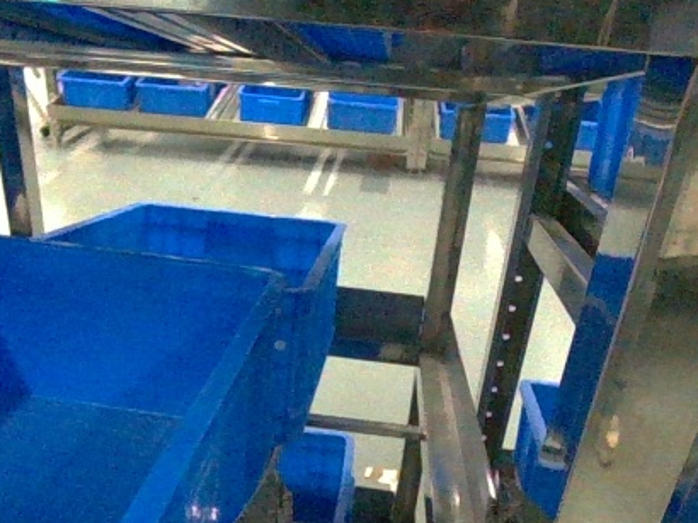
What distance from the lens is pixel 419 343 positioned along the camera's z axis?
1.007 metres

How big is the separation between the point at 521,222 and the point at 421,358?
0.778ft

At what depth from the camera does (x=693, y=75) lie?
0.176 meters

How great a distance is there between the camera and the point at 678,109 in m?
0.181

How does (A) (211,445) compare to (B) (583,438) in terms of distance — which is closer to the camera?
(B) (583,438)

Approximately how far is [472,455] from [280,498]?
56.8cm

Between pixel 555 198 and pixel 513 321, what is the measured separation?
0.187 metres

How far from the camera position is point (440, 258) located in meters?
0.985

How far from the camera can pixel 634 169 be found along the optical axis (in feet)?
0.673

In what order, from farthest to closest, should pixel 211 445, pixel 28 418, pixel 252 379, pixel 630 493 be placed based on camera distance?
pixel 28 418
pixel 252 379
pixel 211 445
pixel 630 493

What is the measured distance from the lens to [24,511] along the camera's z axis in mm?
501

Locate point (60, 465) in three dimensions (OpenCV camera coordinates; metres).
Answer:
(-0.246, 0.175, 0.557)

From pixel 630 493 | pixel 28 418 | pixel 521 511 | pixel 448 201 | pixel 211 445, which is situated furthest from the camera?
pixel 448 201

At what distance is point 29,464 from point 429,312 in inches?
23.60

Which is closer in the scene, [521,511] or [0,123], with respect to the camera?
[521,511]

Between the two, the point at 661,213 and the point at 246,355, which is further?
the point at 246,355

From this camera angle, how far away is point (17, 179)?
3.311 feet

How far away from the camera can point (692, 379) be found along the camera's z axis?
211 mm

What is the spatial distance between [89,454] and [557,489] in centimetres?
45.8

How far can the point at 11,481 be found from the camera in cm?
53.0

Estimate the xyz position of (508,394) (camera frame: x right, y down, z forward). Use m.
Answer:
(0.239, 0.204, 1.030)

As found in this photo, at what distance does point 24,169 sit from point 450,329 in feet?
2.196

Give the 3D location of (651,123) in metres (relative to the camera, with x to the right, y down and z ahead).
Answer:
(0.083, -0.038, 0.196)
